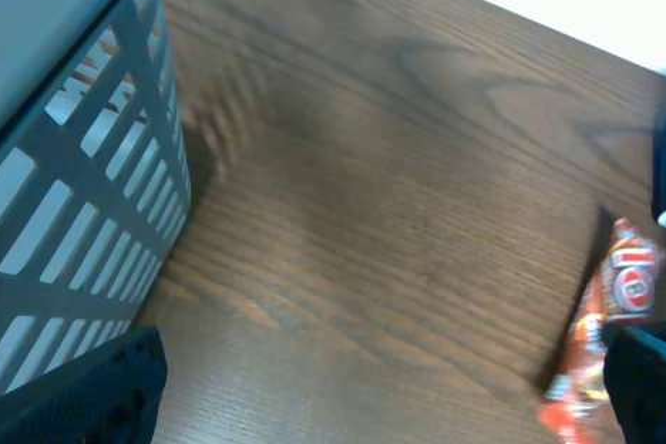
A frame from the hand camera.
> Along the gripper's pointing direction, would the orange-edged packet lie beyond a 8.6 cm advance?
yes
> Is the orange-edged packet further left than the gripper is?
no
